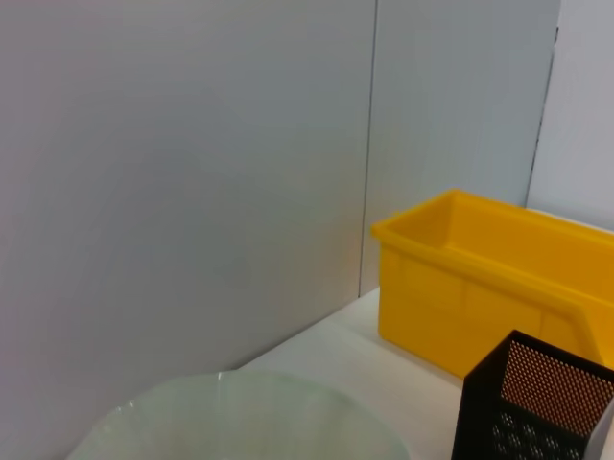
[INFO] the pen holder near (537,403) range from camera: 39.8 centimeters.
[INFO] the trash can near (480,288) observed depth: 46.4 centimeters.
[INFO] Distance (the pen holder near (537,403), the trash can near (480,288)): 9.9 centimeters.
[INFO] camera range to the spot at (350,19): 50.2 centimeters.
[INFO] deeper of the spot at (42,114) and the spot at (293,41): The spot at (293,41).
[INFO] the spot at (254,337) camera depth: 53.6 centimeters.
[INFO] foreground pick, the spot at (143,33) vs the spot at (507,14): The spot at (143,33).
